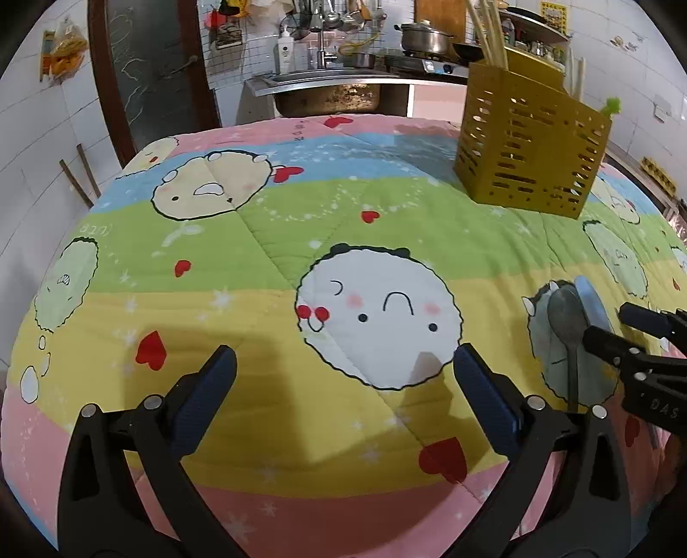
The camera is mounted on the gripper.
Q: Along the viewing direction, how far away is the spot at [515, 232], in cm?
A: 19.0
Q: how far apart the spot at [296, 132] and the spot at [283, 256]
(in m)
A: 0.232
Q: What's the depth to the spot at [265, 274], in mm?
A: 162
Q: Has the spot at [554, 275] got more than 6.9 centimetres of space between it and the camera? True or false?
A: true
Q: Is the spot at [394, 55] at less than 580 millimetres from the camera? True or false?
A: false
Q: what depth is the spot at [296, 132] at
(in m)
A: 0.319
